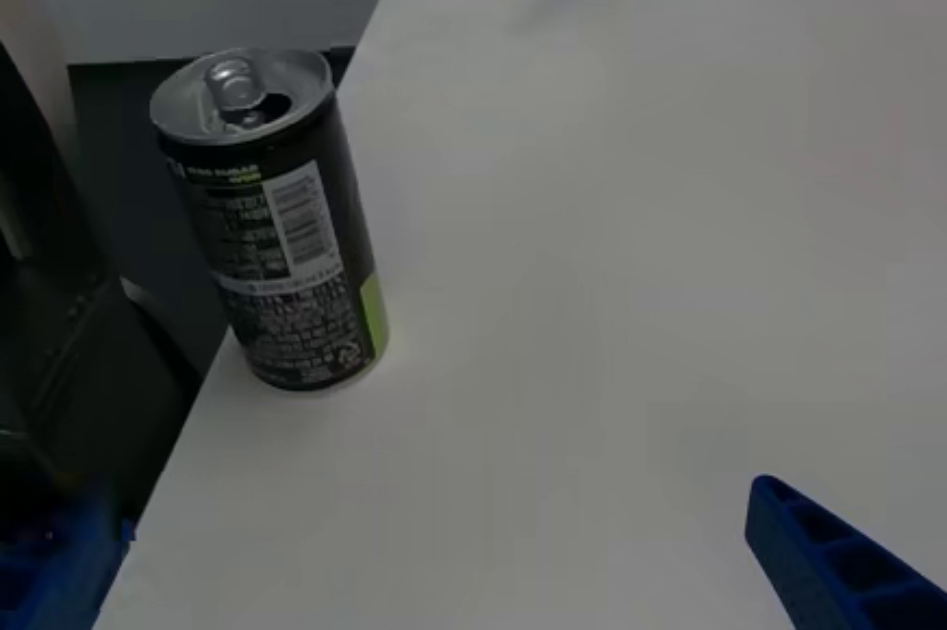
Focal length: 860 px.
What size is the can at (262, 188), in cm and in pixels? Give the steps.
Real span: about 10.9 cm
Endpoints: (230, 51), (310, 390)
Apparent span = sqrt((310 - 230)^2 + (390 - 51)^2) = 348 px
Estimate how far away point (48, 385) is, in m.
0.385
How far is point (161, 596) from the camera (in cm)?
23.0
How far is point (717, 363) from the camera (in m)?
0.280
